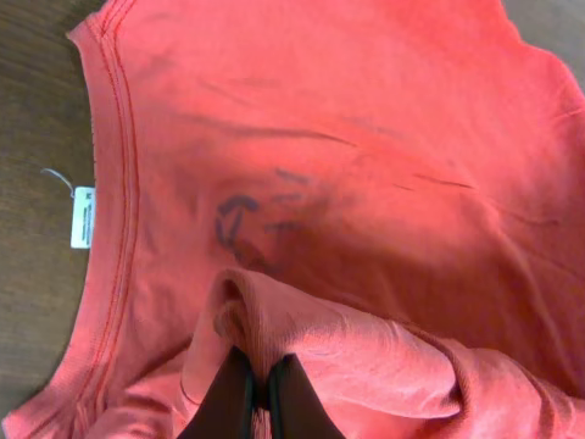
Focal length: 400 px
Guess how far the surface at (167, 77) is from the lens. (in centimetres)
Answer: Depth: 22.9 cm.
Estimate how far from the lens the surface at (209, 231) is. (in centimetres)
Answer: Maybe 22.8 cm.
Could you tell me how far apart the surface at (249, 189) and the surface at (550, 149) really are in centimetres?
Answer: I'd say 26.7 cm.
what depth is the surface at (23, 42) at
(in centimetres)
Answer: It's about 20.1 cm away.
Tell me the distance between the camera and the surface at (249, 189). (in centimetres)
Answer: Depth: 24.0 cm.
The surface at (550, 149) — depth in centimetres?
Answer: Roughly 34.5 cm from the viewpoint.
